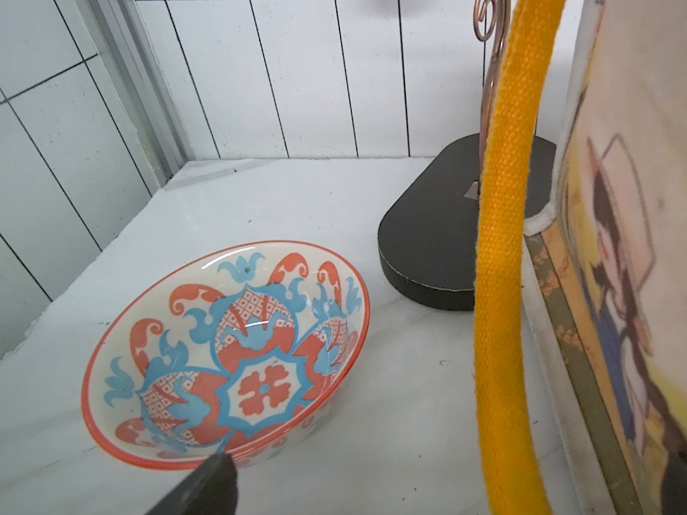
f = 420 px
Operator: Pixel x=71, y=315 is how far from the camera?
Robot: 32.1 centimeters
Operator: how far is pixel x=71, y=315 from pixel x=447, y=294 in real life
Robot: 24.2 centimeters
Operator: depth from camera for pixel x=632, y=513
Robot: 14.2 centimeters
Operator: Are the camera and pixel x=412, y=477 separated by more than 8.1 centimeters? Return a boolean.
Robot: true
